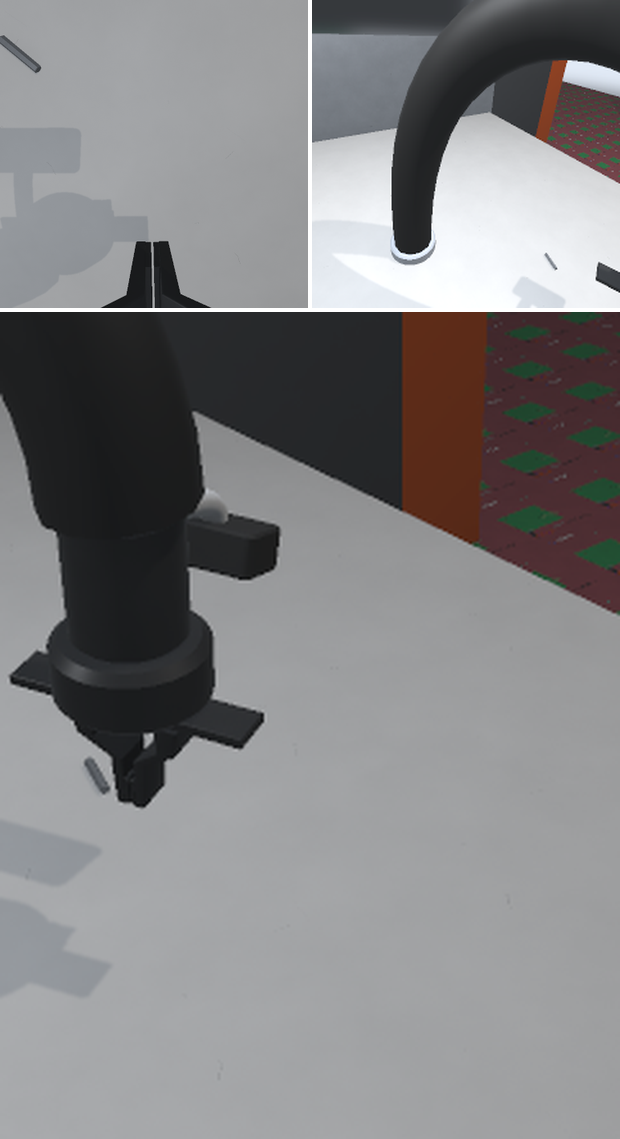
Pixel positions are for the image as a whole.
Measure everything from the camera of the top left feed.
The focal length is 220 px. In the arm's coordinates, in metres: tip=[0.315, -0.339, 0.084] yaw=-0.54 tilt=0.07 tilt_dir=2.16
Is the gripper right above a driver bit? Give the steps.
Driver bit: pixel (19, 53)
Spot straight below the gripper: (157, 184)
Error right in the picture ≈ -0.103 m
Error up in the picture ≈ 0.108 m
Picture right, in the arm's axes = (cos(yaw), sin(yaw)) = (cos(-0.54), sin(-0.54)) = (0.858, -0.514)
Picture up, in the arm's axes = (-sin(yaw), cos(yaw)) = (0.514, 0.858)
Move = error right × picture right + error up × picture up = -0.103 × (0.858, -0.514) + 0.108 × (0.514, 0.858) = (-0.033, 0.146) m
Goal = tip + move = (0.315, -0.339) + (-0.033, 0.146) = (0.282, -0.193) m
Length of the move = √((-0.033)² + 0.146²) = 0.150 m
Lined up (within 0.02 m)? 0.150 ≥ 0.02, so no
